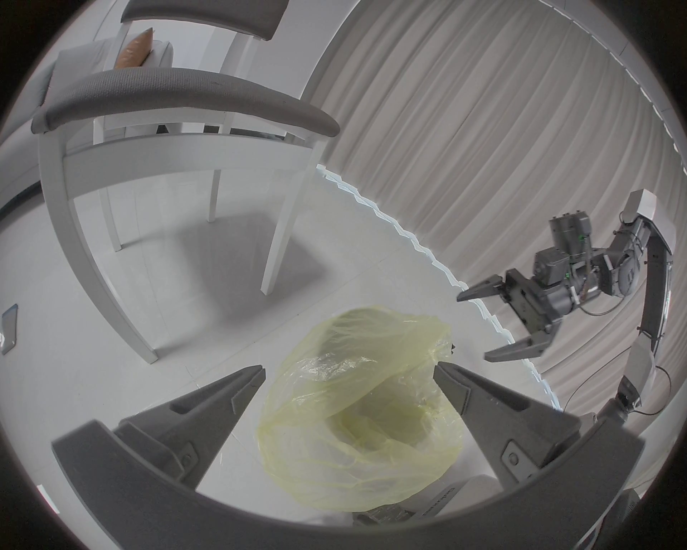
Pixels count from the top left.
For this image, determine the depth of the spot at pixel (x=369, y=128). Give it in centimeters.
125.0 cm

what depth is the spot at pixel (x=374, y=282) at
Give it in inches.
30.9 in

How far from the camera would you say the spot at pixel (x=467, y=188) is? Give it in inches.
41.0 in

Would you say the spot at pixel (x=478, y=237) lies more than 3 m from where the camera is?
no

